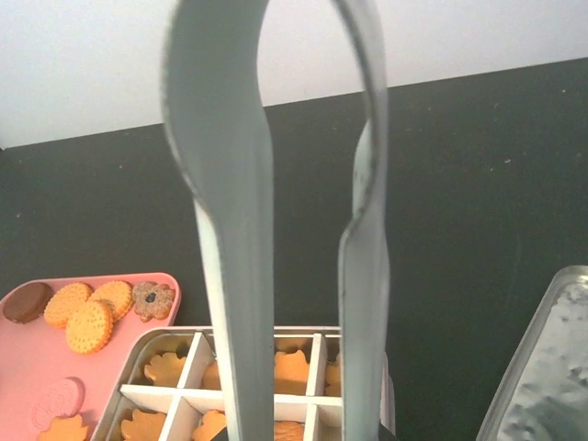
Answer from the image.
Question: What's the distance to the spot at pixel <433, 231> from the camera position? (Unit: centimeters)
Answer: 35.8 cm or so.

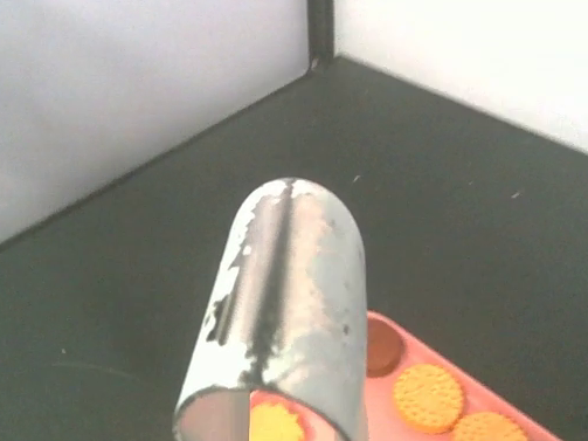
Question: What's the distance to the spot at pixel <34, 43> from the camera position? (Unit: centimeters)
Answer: 48.1 cm or so.

